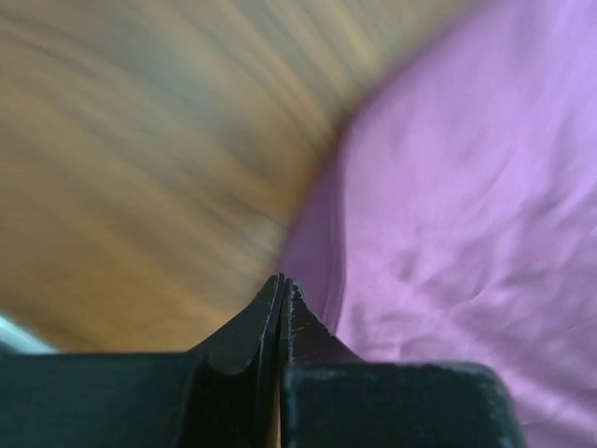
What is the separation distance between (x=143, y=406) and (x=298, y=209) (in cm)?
15.5

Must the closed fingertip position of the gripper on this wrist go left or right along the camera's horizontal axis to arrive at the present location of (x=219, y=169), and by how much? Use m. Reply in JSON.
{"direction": "left", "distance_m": 0.033}

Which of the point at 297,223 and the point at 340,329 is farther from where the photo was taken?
the point at 340,329

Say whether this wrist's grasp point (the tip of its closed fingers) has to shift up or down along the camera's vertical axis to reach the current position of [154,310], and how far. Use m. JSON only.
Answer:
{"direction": "down", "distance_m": 0.023}

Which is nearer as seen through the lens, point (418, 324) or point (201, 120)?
point (201, 120)

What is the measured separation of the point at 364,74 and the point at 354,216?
6.7 cm

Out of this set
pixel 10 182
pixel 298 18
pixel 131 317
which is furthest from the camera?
pixel 131 317

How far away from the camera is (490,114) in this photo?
166 millimetres

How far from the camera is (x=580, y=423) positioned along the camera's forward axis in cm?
24.6

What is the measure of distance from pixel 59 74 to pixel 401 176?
0.162 meters

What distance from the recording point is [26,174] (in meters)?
0.176

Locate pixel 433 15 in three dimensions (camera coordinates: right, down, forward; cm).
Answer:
(5.4, -8.8, 15.0)

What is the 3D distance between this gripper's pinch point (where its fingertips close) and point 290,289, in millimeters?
20

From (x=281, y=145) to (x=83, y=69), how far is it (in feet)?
0.302

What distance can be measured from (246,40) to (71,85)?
0.266 feet

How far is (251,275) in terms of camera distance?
199 mm

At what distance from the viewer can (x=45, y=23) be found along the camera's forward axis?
15.1 cm

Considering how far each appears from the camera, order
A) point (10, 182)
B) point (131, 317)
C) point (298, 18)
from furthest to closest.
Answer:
point (131, 317) > point (10, 182) > point (298, 18)

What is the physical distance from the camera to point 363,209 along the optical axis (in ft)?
0.603

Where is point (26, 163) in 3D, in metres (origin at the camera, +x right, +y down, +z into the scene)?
(-0.134, -0.031, 0.173)

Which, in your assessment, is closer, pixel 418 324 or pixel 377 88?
pixel 377 88

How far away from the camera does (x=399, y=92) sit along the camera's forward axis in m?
0.162

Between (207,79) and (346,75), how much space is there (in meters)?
0.061

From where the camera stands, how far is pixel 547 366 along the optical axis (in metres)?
0.226

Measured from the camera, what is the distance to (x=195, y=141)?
0.170 meters

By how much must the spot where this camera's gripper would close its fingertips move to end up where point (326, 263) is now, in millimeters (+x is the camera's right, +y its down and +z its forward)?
(20, -5, 48)

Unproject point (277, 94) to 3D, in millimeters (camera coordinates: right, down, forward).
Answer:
(-12, -59, 162)
